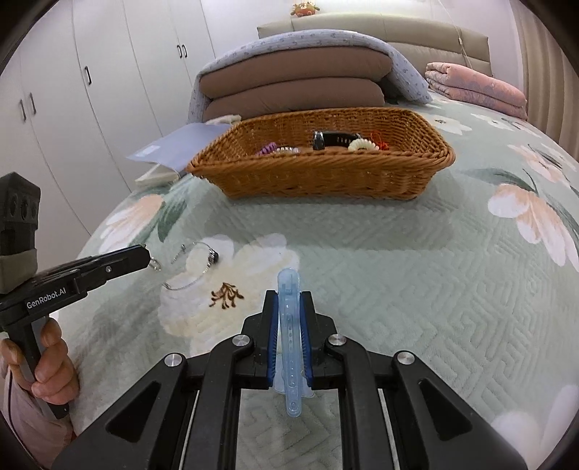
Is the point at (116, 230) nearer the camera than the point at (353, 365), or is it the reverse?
The point at (353, 365)
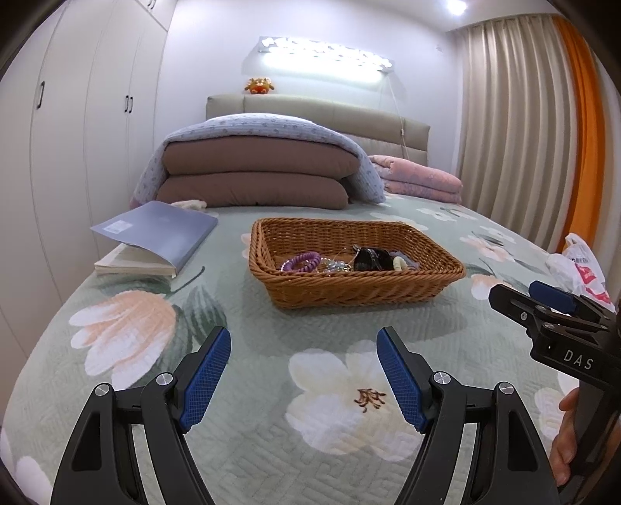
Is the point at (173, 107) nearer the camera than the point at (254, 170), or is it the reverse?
The point at (254, 170)
